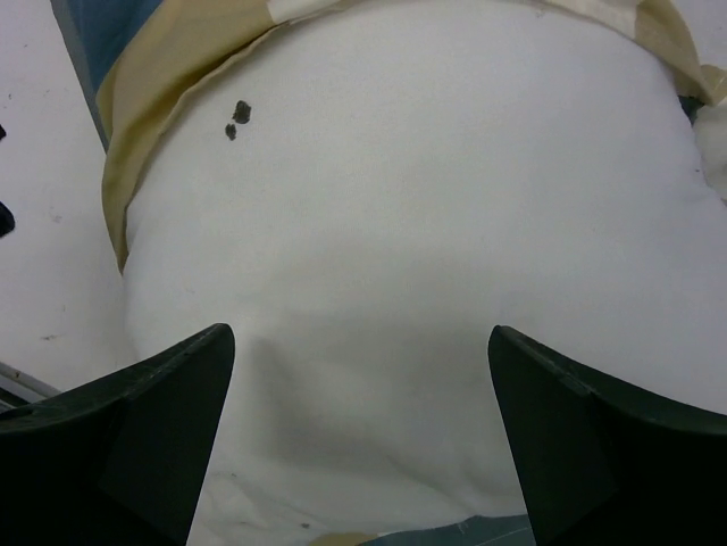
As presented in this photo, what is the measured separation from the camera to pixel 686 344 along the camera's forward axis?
0.160m

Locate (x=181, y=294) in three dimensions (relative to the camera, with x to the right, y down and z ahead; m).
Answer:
(-0.071, 0.009, 0.178)

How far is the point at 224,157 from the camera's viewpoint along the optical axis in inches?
6.91

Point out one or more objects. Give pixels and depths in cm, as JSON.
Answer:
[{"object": "bare pillow", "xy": [420, 228], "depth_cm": 15.7}]

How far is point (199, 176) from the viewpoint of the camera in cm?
17.9

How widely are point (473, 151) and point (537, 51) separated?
0.144 feet

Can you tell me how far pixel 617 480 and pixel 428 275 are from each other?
0.300ft

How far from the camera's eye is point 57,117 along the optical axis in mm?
396

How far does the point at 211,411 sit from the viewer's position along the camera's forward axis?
130mm

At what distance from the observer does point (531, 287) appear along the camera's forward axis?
0.154m

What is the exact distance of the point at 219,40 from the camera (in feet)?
0.556

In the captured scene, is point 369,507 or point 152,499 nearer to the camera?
point 152,499

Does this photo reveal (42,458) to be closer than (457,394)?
Yes

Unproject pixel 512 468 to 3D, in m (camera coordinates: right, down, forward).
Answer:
(0.056, 0.072, 0.164)

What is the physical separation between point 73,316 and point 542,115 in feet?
1.279

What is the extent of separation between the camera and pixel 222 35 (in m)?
0.169

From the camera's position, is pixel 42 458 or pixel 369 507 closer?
pixel 42 458
